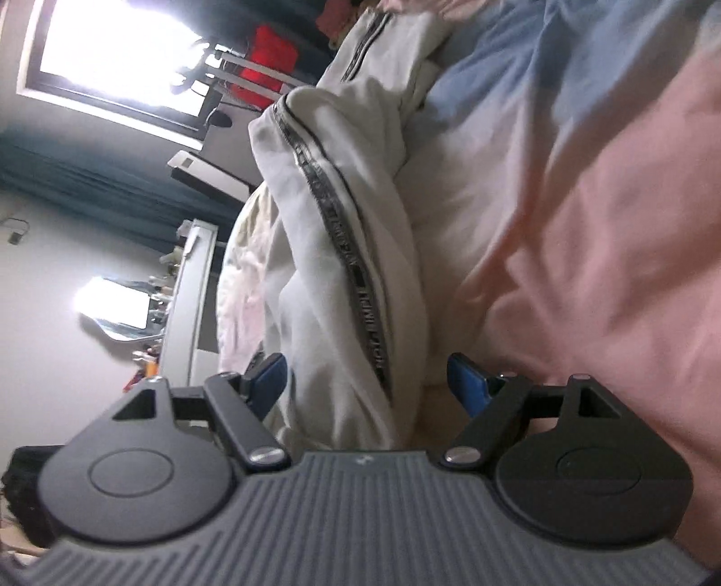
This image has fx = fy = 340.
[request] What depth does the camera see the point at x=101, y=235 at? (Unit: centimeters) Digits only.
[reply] 179.2
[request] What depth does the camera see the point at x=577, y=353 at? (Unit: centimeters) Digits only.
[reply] 12.3
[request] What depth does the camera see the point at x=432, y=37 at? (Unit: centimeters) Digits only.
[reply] 26.6
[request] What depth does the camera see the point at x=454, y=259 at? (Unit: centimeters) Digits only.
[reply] 20.1
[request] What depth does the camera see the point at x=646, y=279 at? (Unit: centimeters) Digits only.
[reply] 10.0
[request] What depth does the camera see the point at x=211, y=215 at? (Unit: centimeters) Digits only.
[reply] 185.6
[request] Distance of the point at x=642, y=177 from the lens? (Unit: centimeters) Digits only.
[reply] 10.8
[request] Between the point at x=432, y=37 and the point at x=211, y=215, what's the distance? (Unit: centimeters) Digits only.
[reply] 188.7
